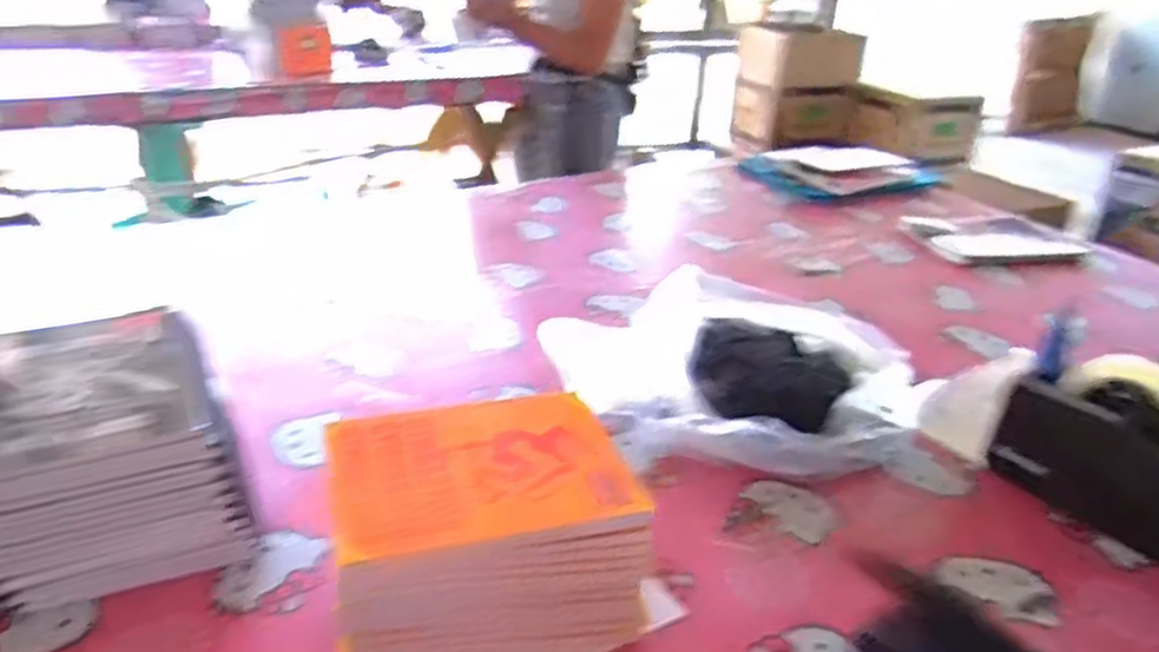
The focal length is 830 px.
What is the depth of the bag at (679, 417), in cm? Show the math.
Edges: (537, 329), (967, 488)
Real size ≈ 45.1 cm
Size in pixels = √((967 − 537)² + (488 − 329)²) = 458 px
Distance = focal length × real size ÷ size in pixels = 830 × 45.1 ÷ 458 = 81.7 cm
